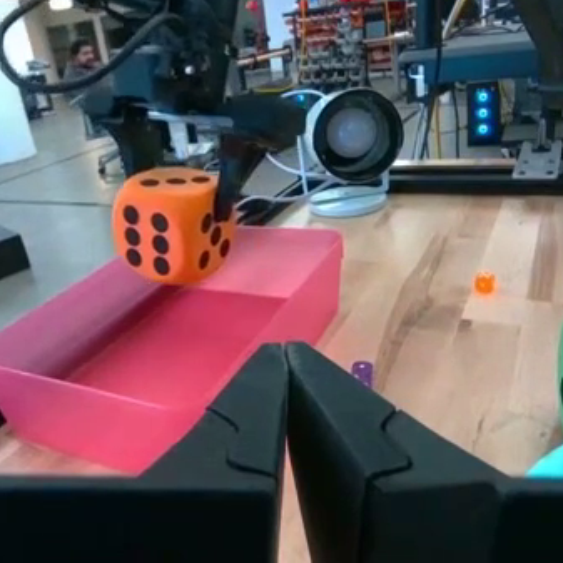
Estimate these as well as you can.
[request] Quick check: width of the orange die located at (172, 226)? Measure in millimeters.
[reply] ~99mm
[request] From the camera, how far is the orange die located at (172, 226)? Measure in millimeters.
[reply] ~395mm
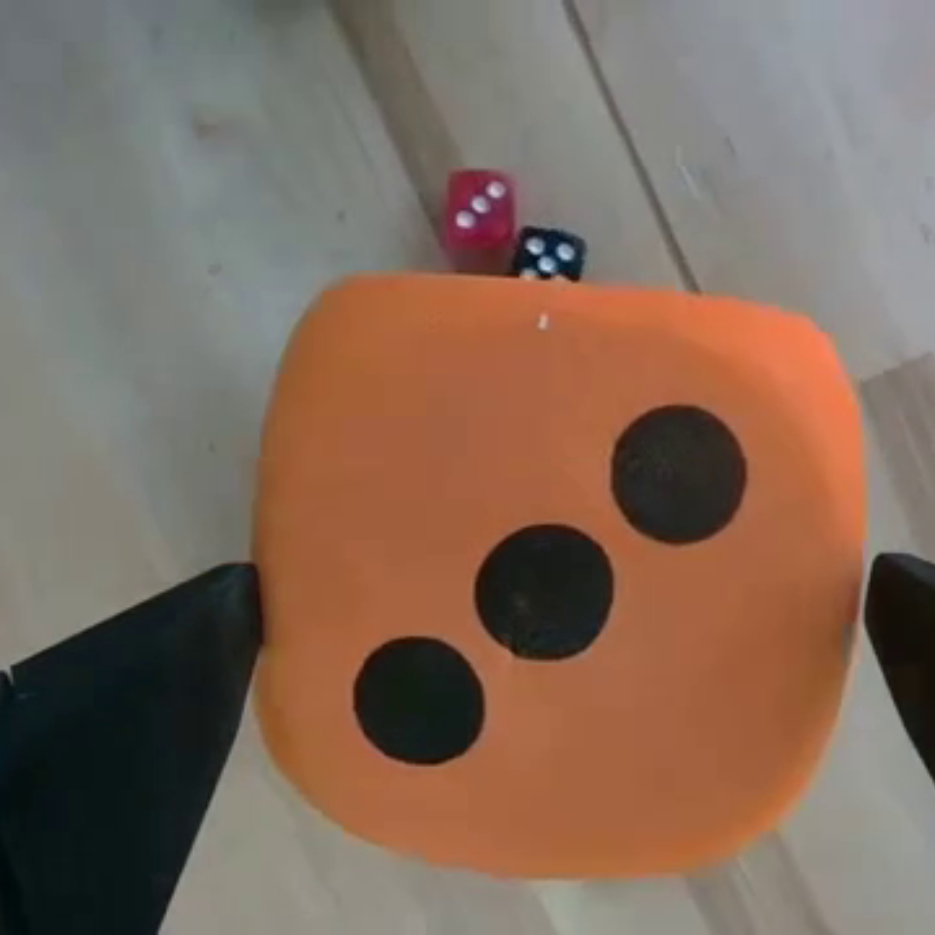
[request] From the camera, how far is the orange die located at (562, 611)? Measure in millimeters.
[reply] ~106mm
